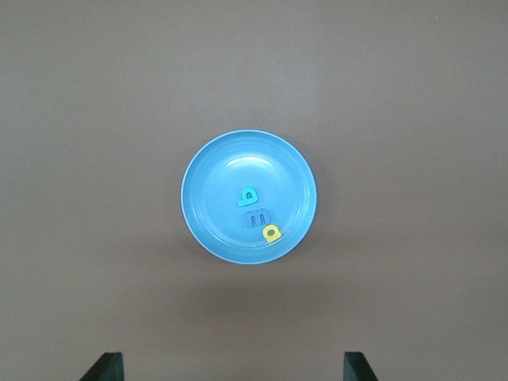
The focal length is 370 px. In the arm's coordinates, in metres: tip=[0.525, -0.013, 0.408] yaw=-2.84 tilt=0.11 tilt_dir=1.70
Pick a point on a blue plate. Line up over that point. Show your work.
Blue plate: pixel (248, 195)
Spot straight below the gripper: (257, 206)
Error right in the picture ≈ -0.012 m
Error up in the picture ≈ 0.017 m
Picture right, in the arm's axes = (cos(yaw), sin(yaw)) = (cos(-2.84), sin(-2.84)) = (-0.955, -0.297)
Picture up, in the arm's axes = (-sin(yaw), cos(yaw)) = (0.297, -0.955)
Move = error right × picture right + error up × picture up = -0.012 × (-0.955, -0.297) + 0.017 × (0.297, -0.955) = (0.017, -0.013) m
New position = tip + move = (0.525, -0.013) + (0.017, -0.013) = (0.542, -0.026) m
Distance to move = √(0.017² + (-0.013)²) = 0.021 m
Lined up before moving (within 0.02 m)? 0.021 ≥ 0.02, so no
